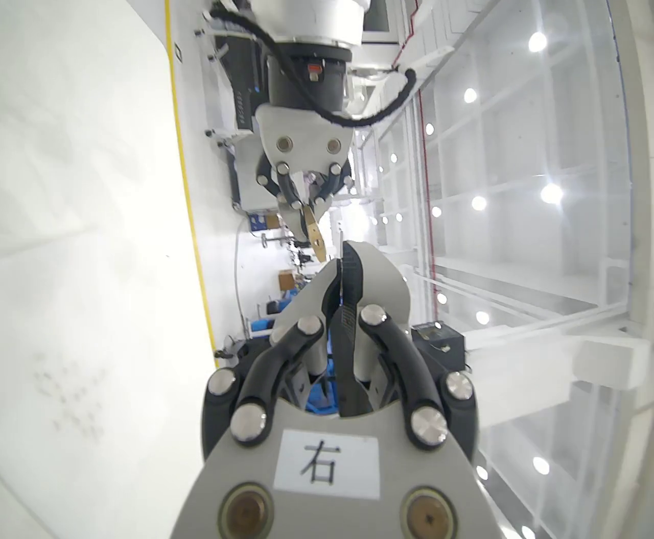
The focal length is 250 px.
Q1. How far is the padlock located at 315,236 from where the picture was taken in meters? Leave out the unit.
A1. 0.24

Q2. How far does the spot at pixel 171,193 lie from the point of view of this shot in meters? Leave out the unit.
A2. 0.46

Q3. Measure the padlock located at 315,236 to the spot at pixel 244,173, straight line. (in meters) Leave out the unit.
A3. 3.34

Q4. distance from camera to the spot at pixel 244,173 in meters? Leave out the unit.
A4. 3.17

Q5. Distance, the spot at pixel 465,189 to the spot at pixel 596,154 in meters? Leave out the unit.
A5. 2.11

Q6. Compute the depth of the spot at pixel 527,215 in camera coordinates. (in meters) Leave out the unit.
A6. 3.43

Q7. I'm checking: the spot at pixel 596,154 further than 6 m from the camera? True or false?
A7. false

